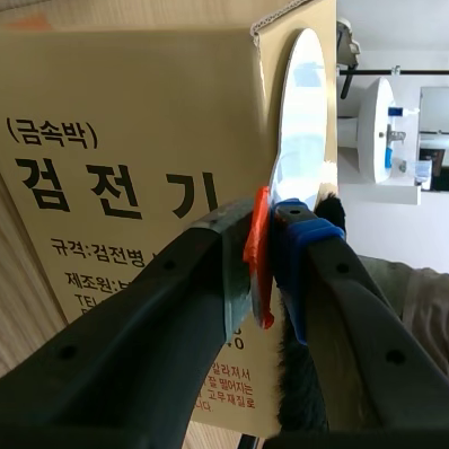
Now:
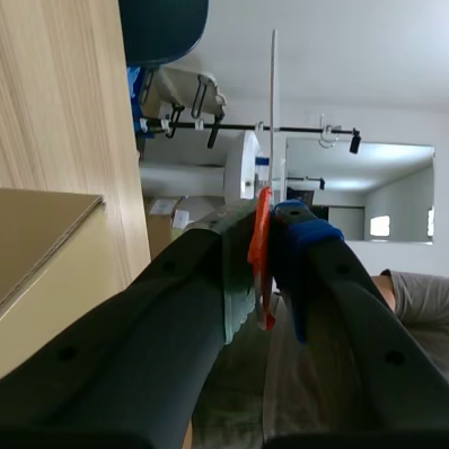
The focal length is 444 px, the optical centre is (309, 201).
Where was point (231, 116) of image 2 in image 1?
[365, 65]
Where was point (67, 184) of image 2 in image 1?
hidden
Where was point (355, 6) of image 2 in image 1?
out of view
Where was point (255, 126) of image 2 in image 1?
[391, 71]
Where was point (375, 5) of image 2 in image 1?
out of view
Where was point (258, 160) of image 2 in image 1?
[391, 111]
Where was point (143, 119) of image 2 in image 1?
hidden
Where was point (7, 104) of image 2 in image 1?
out of view
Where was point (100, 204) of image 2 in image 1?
out of view
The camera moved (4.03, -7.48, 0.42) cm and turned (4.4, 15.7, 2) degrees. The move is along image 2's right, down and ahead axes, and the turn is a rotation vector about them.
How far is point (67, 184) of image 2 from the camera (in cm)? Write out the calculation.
In image 1: hidden, so can't triangulate
Estimated depth ≈ 35.4 cm
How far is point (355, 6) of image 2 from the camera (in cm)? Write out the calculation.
In image 1: out of view, so can't triangulate
Estimated depth ≈ 145.2 cm
